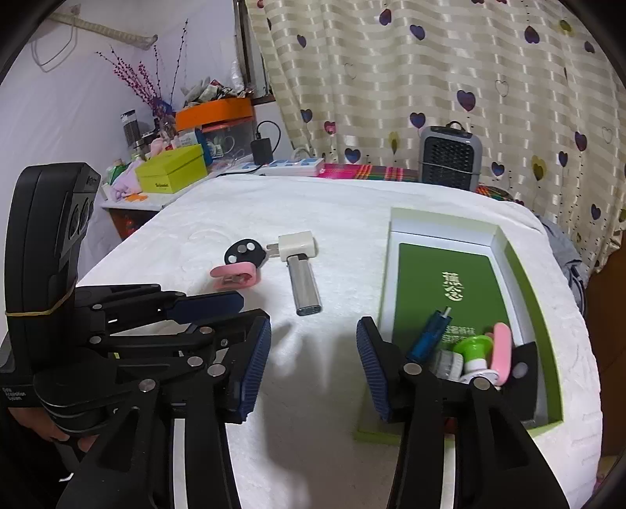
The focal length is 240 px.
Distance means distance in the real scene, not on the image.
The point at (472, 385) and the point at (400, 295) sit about 15.2 centimeters from each other.
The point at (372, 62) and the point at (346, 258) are 61.9 centimeters apart.
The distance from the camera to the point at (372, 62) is 48.9 centimeters.
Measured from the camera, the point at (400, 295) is 21.0 centimeters away.
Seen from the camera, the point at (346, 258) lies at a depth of 26.4 centimeters.
